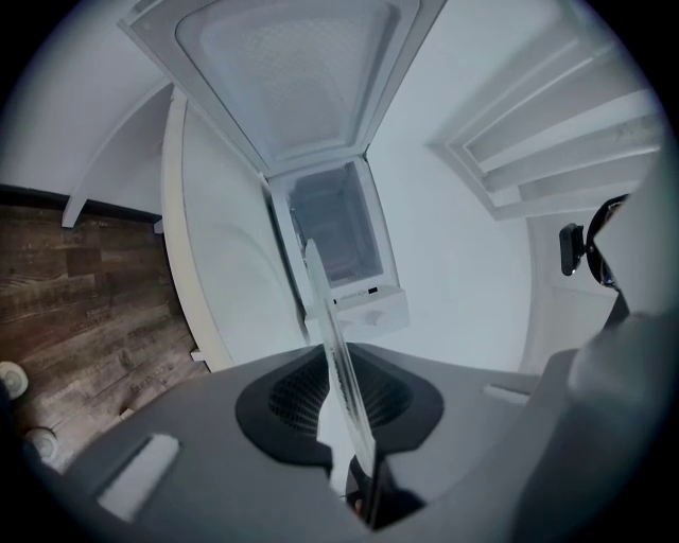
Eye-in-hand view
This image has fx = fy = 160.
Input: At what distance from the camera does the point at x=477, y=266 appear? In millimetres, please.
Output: The camera is 745 millimetres from the point at x=477, y=266.
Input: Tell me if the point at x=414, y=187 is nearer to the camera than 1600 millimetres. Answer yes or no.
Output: Yes
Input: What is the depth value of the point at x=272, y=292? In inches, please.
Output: Looks like 10.2 inches.
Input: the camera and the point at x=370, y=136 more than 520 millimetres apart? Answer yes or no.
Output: No
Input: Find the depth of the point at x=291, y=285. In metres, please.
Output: About 0.375 metres.
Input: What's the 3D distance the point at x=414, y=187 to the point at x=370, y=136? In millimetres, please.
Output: That's roughly 560 millimetres.
